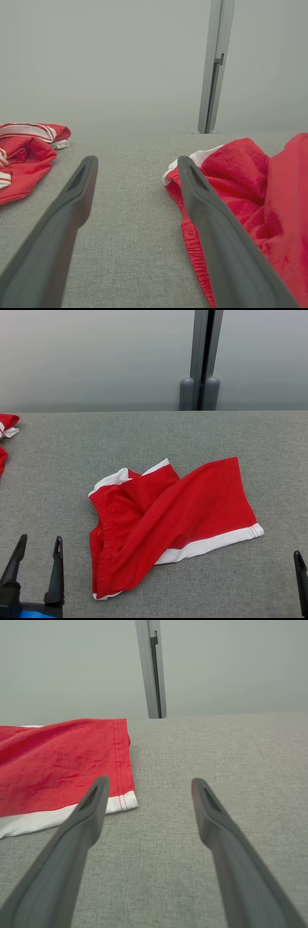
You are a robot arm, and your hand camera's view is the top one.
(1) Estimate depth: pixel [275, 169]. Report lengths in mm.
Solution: approx. 218 mm
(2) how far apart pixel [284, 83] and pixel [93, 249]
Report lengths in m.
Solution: approx. 0.778 m
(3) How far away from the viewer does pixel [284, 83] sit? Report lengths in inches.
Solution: approx. 27.8 in
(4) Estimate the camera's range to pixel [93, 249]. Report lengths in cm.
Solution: approx. 21.3 cm
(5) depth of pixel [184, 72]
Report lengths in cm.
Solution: approx. 66.2 cm
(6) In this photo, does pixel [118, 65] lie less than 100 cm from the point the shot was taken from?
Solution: yes
